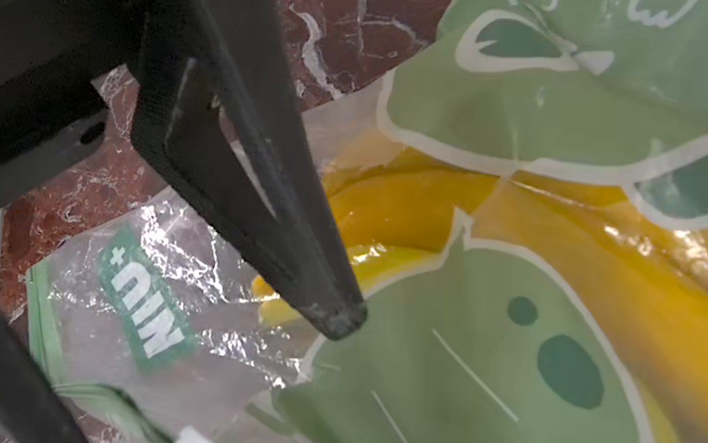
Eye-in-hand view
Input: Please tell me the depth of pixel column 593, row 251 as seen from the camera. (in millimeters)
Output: Approx. 192 mm
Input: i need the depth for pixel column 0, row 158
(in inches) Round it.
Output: Approx. 5 in
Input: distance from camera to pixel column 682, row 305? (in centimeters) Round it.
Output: Approx. 19 cm
